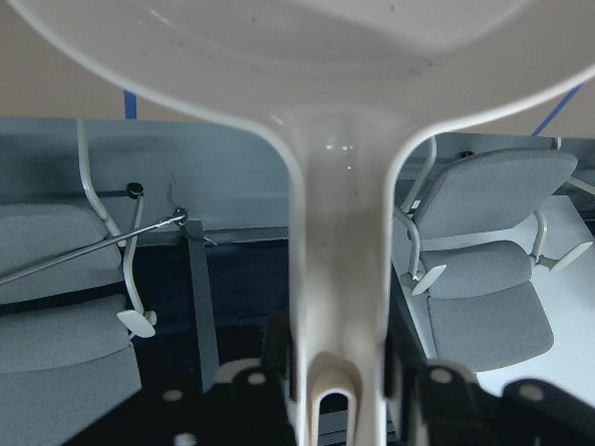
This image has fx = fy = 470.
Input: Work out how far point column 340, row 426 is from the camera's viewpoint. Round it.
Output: 16 centimeters
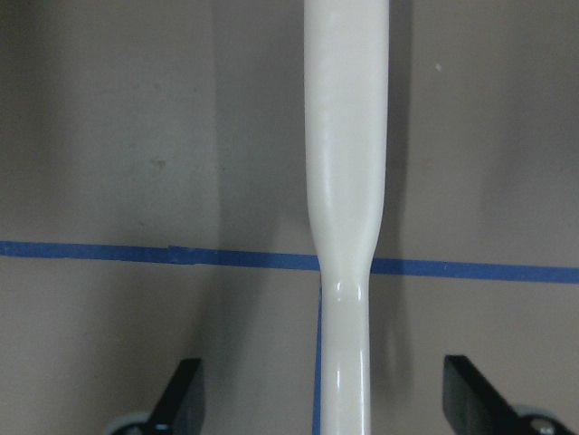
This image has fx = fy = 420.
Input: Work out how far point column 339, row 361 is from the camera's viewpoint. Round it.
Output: 20 centimeters
